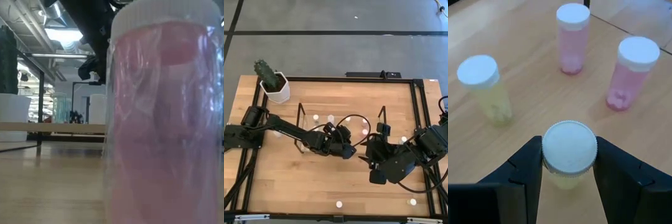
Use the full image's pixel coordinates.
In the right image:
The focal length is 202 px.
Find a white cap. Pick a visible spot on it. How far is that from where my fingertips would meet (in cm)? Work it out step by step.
Where the fingertips would meet: pixel (568, 148), depth ≈ 11.0 cm
White cap: pixel (568, 147), depth ≈ 9.9 cm
Forward = object depth − fingertip depth = 9.9 − 11.0 = -1.1 cm
Right of the fingertips ≈ -0.1 cm
Down from the fingertips ≈ -0.2 cm
Total distance = √(forward² + right² + down²) = √((-1.1)² + (-0.1)² + (-0.2)²) = 1.1 cm
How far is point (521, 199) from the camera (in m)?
0.06
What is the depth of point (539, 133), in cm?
17.5
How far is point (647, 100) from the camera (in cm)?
18.6
